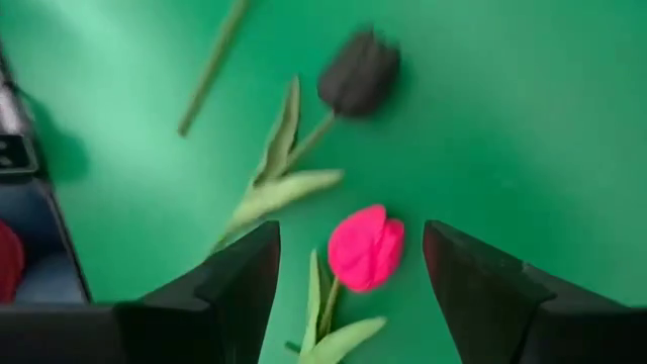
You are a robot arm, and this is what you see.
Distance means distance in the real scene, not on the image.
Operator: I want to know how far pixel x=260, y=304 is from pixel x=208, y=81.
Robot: 20.5 cm
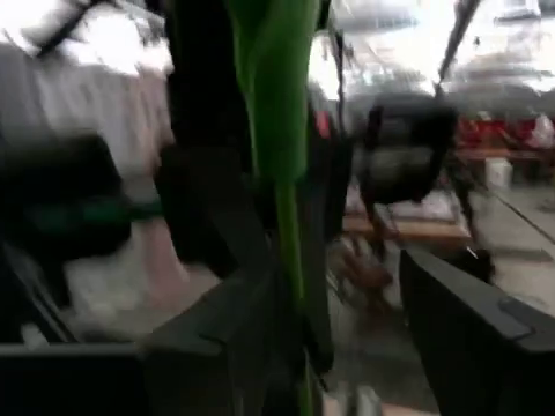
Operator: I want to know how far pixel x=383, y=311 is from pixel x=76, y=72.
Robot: 255.4 cm
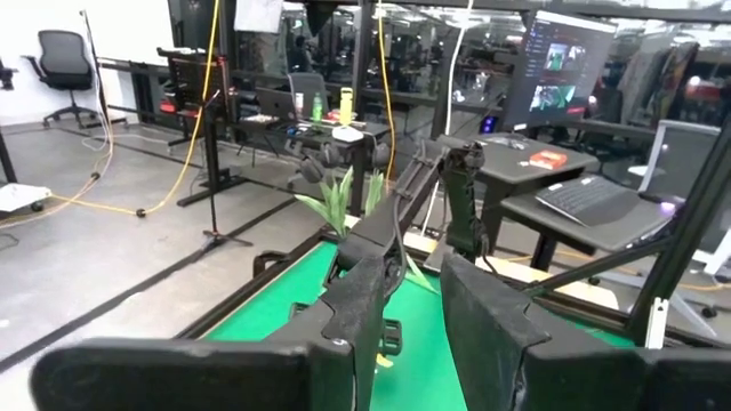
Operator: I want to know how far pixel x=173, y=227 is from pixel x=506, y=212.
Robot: 232.1 cm
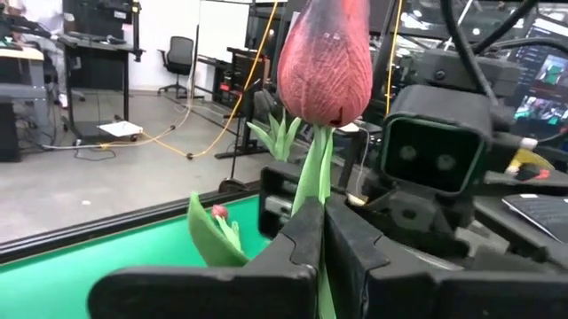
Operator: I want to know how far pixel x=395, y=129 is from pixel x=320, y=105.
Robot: 6.4 cm
